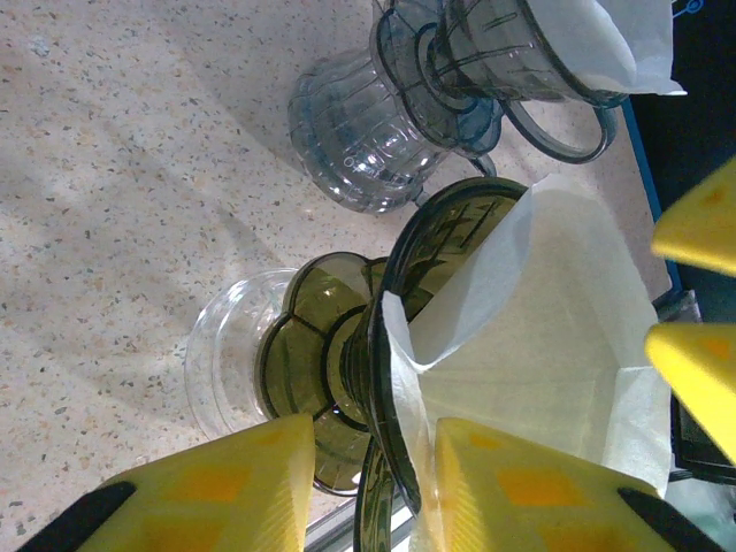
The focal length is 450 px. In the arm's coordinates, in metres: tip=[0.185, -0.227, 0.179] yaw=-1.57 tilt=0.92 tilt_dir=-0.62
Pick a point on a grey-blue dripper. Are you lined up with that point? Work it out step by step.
Grey-blue dripper: at (506, 59)
Where the gripper would land, going straight down: (374, 439)
Gap right in the picture ≈ 0.074 m
Gap up in the picture ≈ 0.136 m
Picture right, in the arm's axes = (cos(yaw), sin(yaw)) = (cos(-1.57), sin(-1.57)) = (0.001, -1.000)
Picture up, in the arm's axes = (-sin(yaw), cos(yaw)) = (1.000, 0.001)
Move = gap right × picture right + gap up × picture up = 0.074 × (0.001, -1.000) + 0.136 × (1.000, 0.001) = (0.136, -0.074) m
Target = tip + move = (0.185, -0.227) + (0.136, -0.074) = (0.321, -0.301) m
Length of the move = √(0.136² + (-0.074)²) = 0.155 m
Lined up (within 0.02 m)? 0.155 ≥ 0.02, so no
